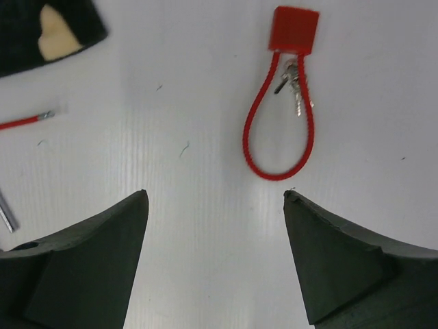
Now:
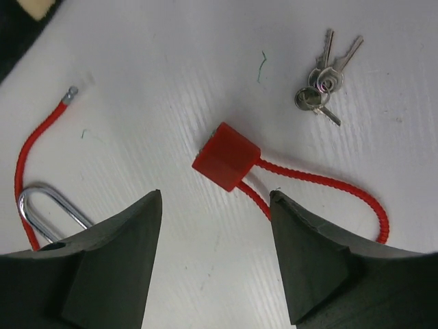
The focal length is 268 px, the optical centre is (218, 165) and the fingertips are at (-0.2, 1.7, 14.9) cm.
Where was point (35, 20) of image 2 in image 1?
[44, 60]
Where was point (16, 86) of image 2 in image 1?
out of view
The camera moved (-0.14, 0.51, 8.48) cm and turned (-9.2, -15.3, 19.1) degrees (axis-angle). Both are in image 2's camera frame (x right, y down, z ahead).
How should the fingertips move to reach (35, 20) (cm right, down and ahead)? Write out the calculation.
Same point in image 1: (44, 60)
Lens distortion: small
Corrected for the turn = (44, 60) rotated by (9.2, 15.3, -19.1) degrees = (97, 75)
Disparity in x = 97 - 35 = 62 px
Pixels from centre = 97 - 218 = -121 px
Depth = (focal length * move right - pixels from centre * move ahead) / disparity = (268 * (-0.14) - (-121) * 8.48) / 62 = (-37.52 - (-1026.08)) / 62 = 988.56 / 62 = 15.9 cm
Right of the camera: about -11.0 cm
Down from the camera: about -8.6 cm
From the fingertips = (right, down, depth) - fingertips = (-11.0, -8.6, 15.9) - (-0.2, 1.7, 14.9) = (-10.8, -10.3, 1.0) cm
Between the fingers? no
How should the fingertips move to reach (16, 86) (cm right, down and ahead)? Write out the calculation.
Same point in image 1: out of view, so can't triangulate
Depth by eye: about 19.3 cm
Right of the camera: about -14.8 cm
Down from the camera: about -5.8 cm
From the fingertips = (right, down, depth) - fingertips = (-14.8, -5.8, 19.3) - (-0.2, 1.7, 14.9) = (-14.6, -7.5, 4.4) cm
Between the fingers? no
